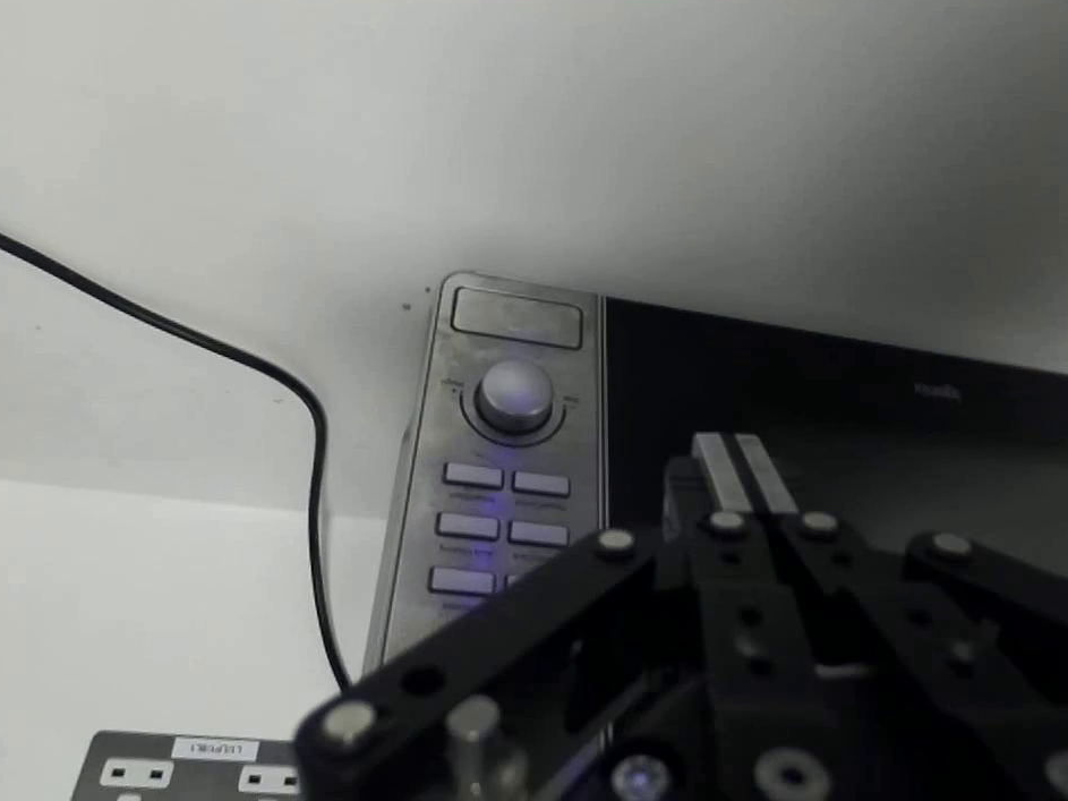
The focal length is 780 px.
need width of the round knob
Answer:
3.1 centimeters
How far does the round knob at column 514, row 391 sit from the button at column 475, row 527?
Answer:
6.0 centimeters
